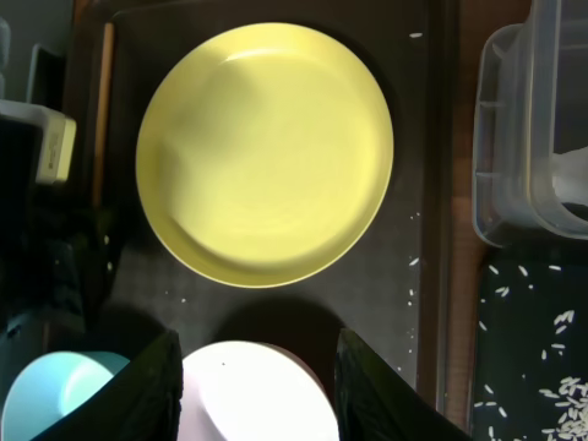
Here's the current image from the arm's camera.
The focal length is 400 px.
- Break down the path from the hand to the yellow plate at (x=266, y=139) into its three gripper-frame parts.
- 0.8 centimeters to the right, 0.3 centimeters up, 21.7 centimeters forward
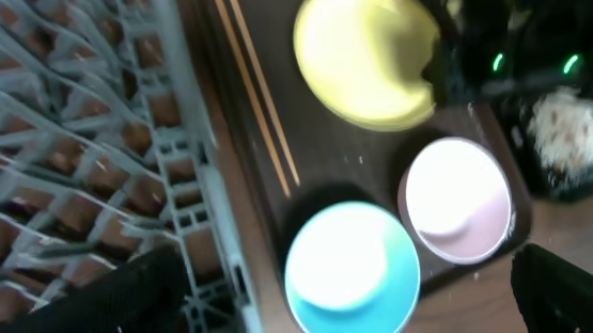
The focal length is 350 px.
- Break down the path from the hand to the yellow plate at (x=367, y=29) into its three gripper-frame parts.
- 2.6 centimeters to the right, 1.0 centimeters up, 36.0 centimeters forward
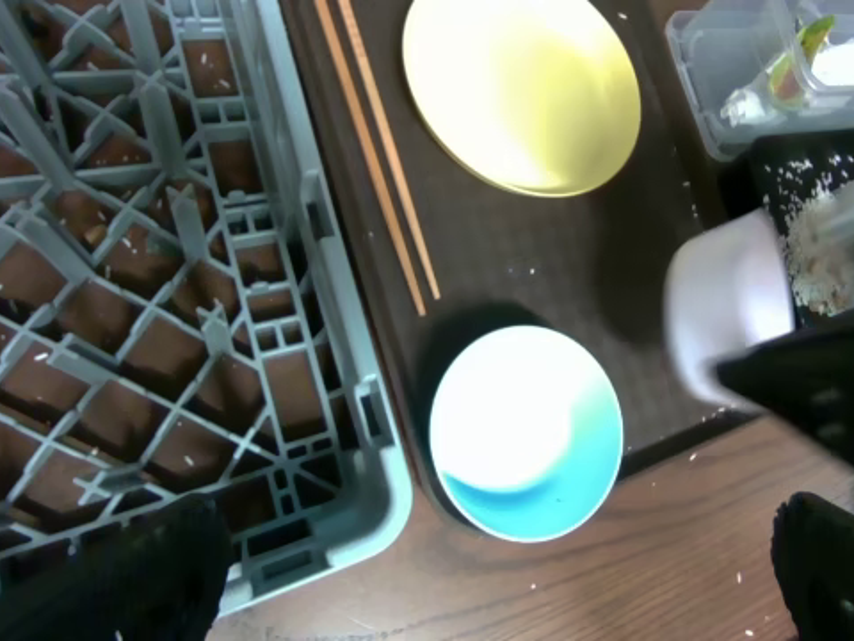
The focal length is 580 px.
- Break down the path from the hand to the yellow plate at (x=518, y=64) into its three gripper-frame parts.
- 1.8 centimeters to the right, 5.5 centimeters up, 39.6 centimeters forward
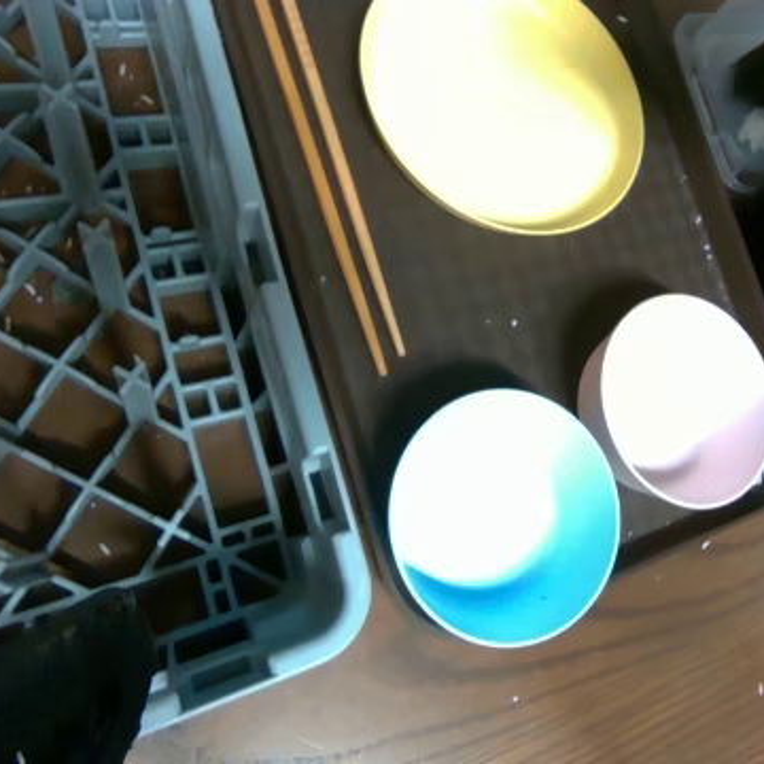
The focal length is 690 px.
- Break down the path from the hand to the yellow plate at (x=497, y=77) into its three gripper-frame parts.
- 1.8 centimeters to the right, 5.5 centimeters up, 39.6 centimeters forward
